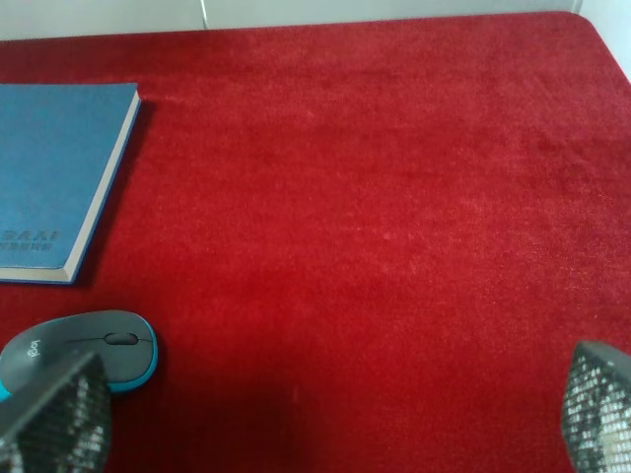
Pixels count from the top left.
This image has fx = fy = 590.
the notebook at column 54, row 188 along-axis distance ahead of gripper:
34.6cm
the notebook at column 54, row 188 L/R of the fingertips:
left
